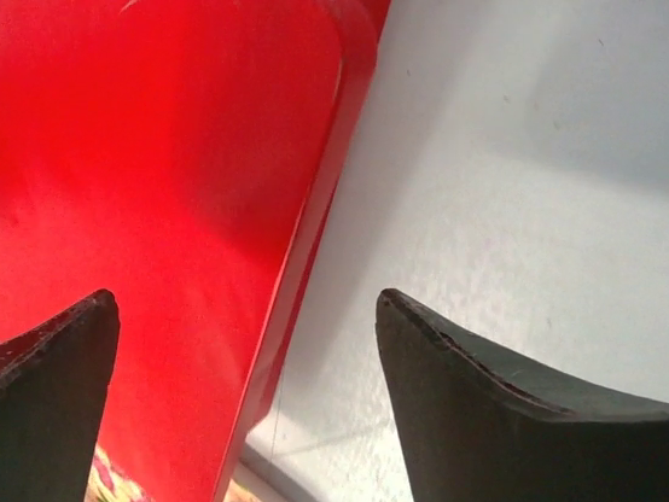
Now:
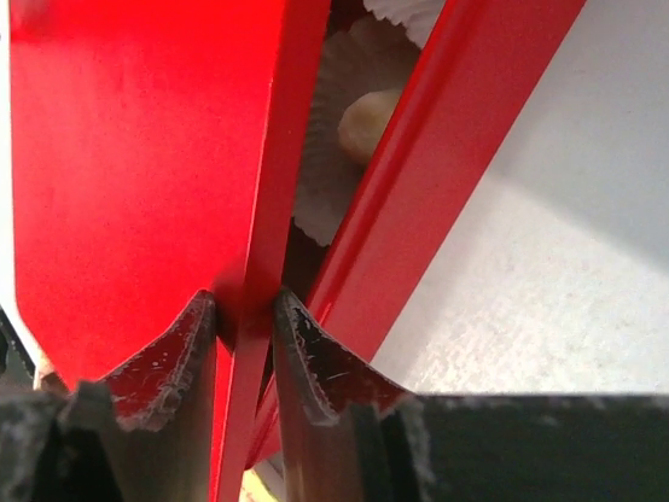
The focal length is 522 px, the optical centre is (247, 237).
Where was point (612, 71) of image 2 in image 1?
[377, 138]
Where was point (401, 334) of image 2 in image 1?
[299, 343]
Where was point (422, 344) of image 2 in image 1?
[314, 349]
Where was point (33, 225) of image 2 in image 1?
out of view
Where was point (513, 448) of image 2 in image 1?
on the gripper
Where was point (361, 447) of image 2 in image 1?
on the gripper
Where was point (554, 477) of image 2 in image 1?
on the gripper
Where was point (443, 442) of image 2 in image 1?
on the gripper
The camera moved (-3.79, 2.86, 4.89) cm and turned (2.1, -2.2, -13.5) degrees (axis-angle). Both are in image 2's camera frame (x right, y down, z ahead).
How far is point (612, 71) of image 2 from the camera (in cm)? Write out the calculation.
In image 1: (377, 138)
Lens distortion: small
Corrected for the turn = (377, 138) rotated by (-2.1, 2.2, 13.5) degrees = (415, 192)
Parallax in x = 415 - 612 = -197 px
Pixels from centre = 415 - 247 = 168 px
Depth = (focal length · move right - pixels from centre · move ahead) / parallax = (522 · (-3.79) - 168 · 4.89) / (-197) = (-1978.38 - 821.52) / (-197) = -2799.9 / (-197) = 14.2 cm
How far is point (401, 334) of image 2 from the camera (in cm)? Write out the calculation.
In image 1: (299, 343)
Lens distortion: small
Corrected for the turn = (299, 343) rotated by (-2.1, 2.2, 13.5) degrees = (291, 375)
Parallax in x = 291 - 401 = -110 px
Pixels from centre = 291 - 247 = 44 px
Depth = (focal length · move right - pixels from centre · move ahead) / parallax = (522 · (-3.79) - 44 · 4.89) / (-110) = (-1978.38 - 215.16) / (-110) = -2193.54 / (-110) = 19.9 cm
